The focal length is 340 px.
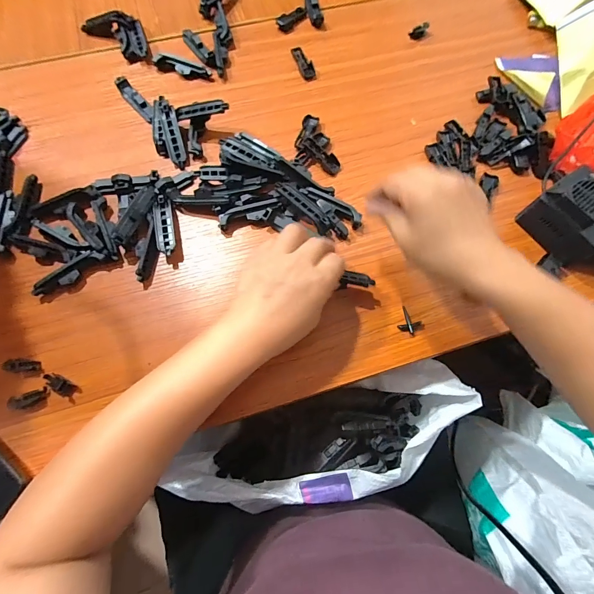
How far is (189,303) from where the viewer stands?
0.341 meters

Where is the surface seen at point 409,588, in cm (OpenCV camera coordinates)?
(6.8, 17.5, 20.3)

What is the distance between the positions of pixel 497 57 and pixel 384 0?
188 mm

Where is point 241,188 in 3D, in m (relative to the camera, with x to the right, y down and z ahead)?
(-0.059, -0.117, 0.363)

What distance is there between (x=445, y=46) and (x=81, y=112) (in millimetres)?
489

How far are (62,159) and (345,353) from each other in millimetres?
396

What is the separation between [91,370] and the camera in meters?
0.320

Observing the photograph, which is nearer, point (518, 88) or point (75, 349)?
point (75, 349)

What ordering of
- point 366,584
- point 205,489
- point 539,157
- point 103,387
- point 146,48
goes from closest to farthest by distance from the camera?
point 366,584
point 103,387
point 205,489
point 539,157
point 146,48

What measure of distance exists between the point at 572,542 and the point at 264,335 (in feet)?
1.039

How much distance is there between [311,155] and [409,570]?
1.260 ft

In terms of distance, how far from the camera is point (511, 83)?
0.429 m

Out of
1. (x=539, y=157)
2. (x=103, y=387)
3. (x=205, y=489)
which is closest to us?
(x=103, y=387)

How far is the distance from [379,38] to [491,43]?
15.6 centimetres

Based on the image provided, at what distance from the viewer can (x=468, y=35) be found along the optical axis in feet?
1.569

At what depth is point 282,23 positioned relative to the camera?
0.465 meters

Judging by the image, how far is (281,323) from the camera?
0.842 feet

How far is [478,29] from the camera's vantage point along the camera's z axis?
0.483 m

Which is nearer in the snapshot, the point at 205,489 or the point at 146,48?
the point at 205,489

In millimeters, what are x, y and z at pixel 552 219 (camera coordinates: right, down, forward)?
(260, -79, 343)

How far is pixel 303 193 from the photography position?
367 millimetres

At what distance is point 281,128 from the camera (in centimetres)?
41.4

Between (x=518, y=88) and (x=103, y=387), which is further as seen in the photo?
(x=518, y=88)
